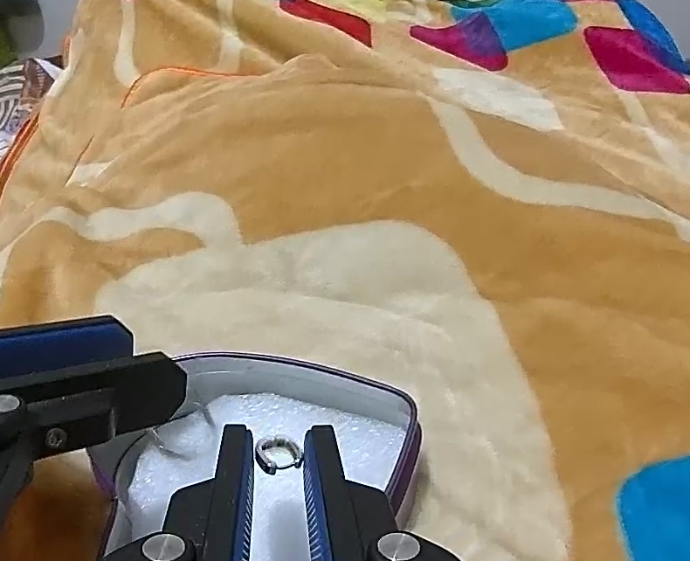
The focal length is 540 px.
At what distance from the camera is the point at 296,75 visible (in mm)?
317

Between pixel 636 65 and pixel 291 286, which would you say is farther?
pixel 636 65

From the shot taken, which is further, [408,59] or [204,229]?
[408,59]

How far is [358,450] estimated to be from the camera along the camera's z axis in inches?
5.96

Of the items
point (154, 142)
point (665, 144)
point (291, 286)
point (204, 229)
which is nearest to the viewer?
point (291, 286)

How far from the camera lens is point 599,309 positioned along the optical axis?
0.668 ft

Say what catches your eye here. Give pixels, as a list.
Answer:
- small silver ring (278, 454)
- thin silver ring (182, 441)

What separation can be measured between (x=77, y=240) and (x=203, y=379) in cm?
13.5

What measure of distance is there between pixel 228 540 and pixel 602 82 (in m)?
0.59

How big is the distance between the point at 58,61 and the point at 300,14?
62.4 centimetres

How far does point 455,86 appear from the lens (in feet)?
1.67

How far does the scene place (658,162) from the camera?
0.42 meters

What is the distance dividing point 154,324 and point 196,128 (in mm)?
131

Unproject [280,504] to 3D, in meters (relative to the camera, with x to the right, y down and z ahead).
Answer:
(-0.017, 0.063, 0.142)

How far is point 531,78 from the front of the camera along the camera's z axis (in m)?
0.55

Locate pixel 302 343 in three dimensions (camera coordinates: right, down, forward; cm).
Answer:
(-1.6, 2.5, 20.9)

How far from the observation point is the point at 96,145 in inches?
17.30

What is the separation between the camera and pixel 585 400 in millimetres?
176
